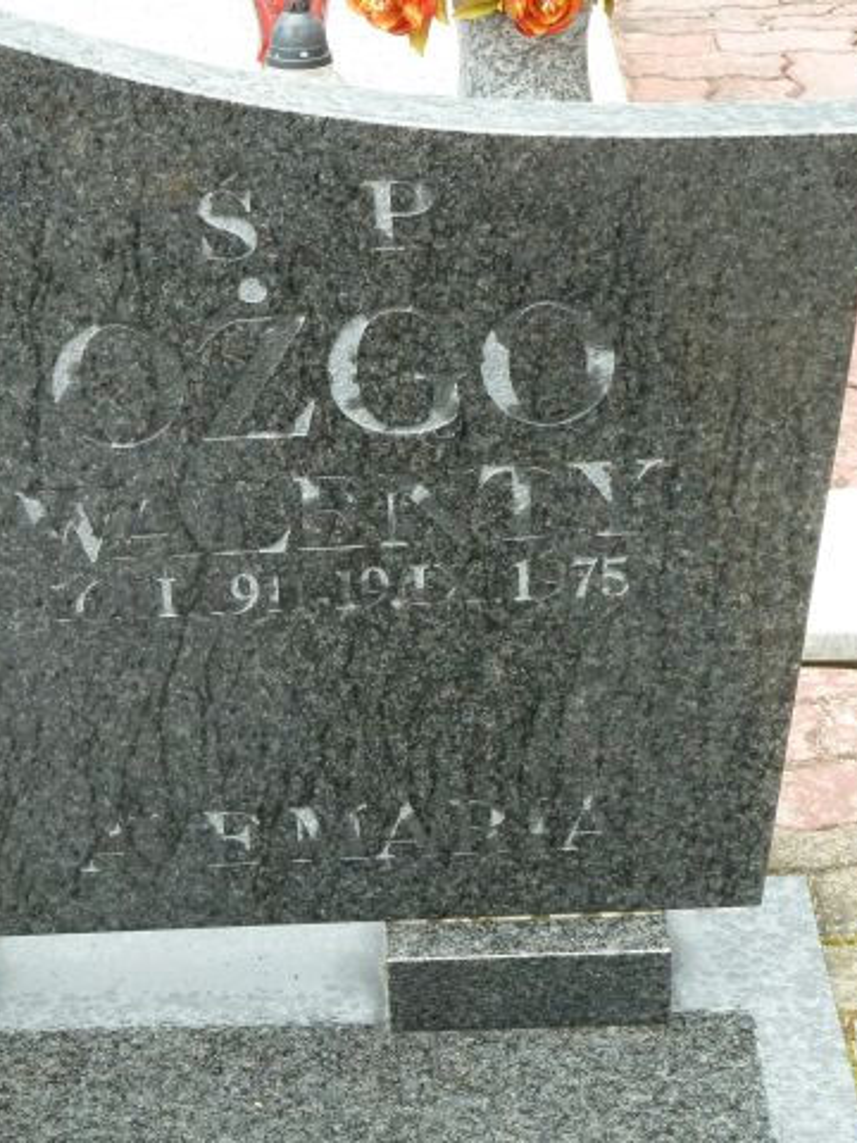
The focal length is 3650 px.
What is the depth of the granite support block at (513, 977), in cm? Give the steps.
Edges: (386, 978), (671, 967)
True span ~ 21.0 cm
Span in the image = sqrt((671 - 386)**2 + (978 - 967)**2) = 285 px
Distance = focal length * true span / span in the image = 3650 * 21.0 / 285 = 268.9 cm
